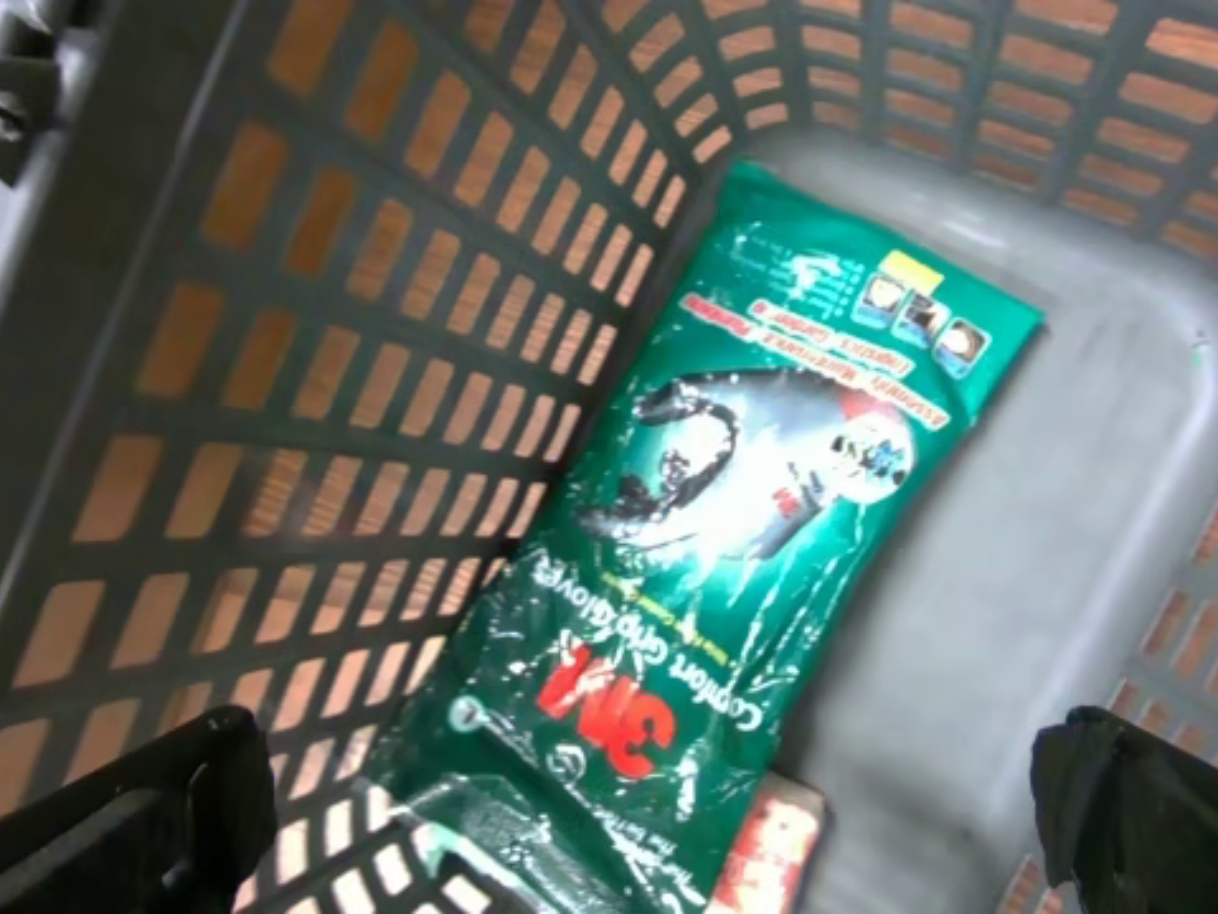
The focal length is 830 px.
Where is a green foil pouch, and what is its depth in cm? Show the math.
Location: (574, 752)
Edge pixels: (561, 482), (825, 634)
Size in the image = √((825 - 561)² + (634 - 482)²) = 305 px
Real size ≈ 12.4 cm
Distance from the camera = focal length · real size / size in the image = 830 · 12.4 / 305 = 33.7 cm
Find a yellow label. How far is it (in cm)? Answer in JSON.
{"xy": [902, 265], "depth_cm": 31.6}
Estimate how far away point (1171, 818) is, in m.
0.074
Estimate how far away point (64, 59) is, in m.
0.134
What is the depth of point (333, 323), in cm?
20.8
